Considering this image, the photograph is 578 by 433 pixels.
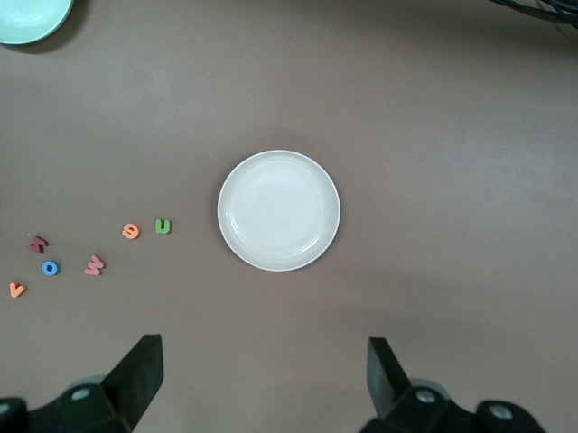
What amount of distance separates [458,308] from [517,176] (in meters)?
0.251

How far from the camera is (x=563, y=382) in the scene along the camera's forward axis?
2.092ft

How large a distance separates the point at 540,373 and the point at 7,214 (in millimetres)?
982

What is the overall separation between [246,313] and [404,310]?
279 mm

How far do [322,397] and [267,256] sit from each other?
28.5 cm

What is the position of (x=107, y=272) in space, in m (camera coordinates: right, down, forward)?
(-0.319, 0.095, 0.601)

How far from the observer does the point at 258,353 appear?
0.624m

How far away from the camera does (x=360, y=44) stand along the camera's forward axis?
56.0 centimetres

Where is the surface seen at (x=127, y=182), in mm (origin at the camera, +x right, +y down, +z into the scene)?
(-274, -59, 583)

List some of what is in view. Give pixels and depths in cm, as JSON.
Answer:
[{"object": "beige plate", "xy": [278, 210], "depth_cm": 58.5}]

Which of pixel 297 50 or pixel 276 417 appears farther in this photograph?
pixel 276 417

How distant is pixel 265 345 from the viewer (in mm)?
623

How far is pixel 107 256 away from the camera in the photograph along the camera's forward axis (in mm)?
598

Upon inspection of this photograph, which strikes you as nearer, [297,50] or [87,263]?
[297,50]

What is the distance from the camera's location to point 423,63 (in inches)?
22.26

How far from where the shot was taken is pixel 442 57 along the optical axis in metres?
0.565

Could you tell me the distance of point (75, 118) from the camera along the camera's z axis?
0.568 m
